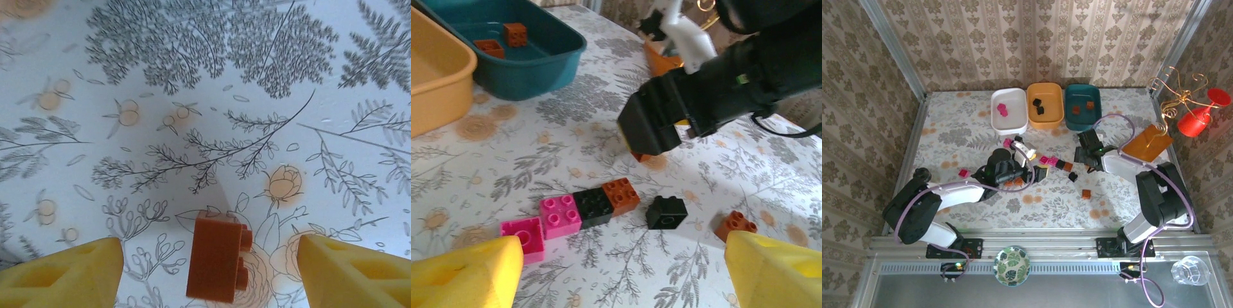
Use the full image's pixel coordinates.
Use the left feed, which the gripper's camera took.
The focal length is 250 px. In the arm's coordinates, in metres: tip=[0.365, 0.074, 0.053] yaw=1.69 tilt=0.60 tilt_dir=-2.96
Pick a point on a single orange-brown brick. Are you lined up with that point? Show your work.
Single orange-brown brick: at (215, 256)
Where the gripper would land if lowered straight down: (211, 245)
Offset right in the image ≈ 0.002 m
Offset up in the image ≈ -0.004 m
Image right, in the arm's axes = (cos(yaw), sin(yaw)) = (cos(1.69), sin(1.69)) = (-0.119, 0.993)
Image up, in the arm's axes = (-sin(yaw), cos(yaw)) = (-0.993, -0.119)
Move = offset right × image right + offset up × image up = 0.002 × (-0.119, 0.993) + (-0.004) × (-0.993, -0.119) = (0.004, 0.002) m
New position = tip + move = (0.365, 0.074) + (0.004, 0.002) = (0.369, 0.076) m
Distance to move = √(0.004² + 0.002²) = 0.004 m
Lined up (within 0.02 m)? 0.004 < 0.02, so yes
